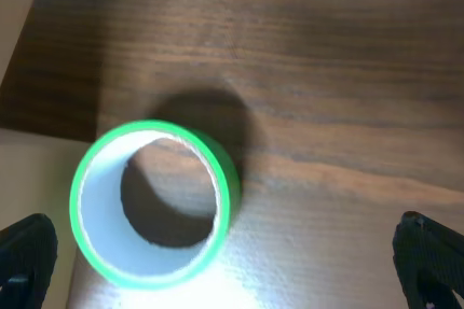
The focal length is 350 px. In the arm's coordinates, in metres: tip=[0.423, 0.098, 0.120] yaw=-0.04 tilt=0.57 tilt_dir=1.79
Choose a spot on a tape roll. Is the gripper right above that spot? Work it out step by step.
Tape roll: pixel (141, 265)
Spot straight below the gripper: (255, 194)
Gap right in the picture: about -0.062 m
Gap up in the picture: about -0.038 m
Picture right, in the arm's axes = (cos(yaw), sin(yaw)) = (cos(-0.04), sin(-0.04)) = (0.999, -0.040)
Picture up, in the arm's axes = (-sin(yaw), cos(yaw)) = (0.040, 0.999)
Move = gap right * picture right + gap up * picture up = -0.062 * (0.999, -0.040) + (-0.038) * (0.040, 0.999) = (-0.063, -0.035) m
New position = tip + move = (0.423, 0.098) + (-0.063, -0.035) = (0.360, 0.063) m
Distance to move = sqrt((-0.063)^2 + (-0.035)^2) = 0.072 m
Lined up (within 0.02 m)? 0.072 >= 0.02, so no
